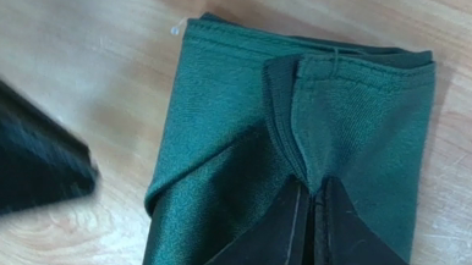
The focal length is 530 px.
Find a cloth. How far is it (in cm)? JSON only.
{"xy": [303, 108], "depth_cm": 13.5}
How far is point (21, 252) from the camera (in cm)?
21.2
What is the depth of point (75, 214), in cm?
20.9
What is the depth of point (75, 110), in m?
0.209
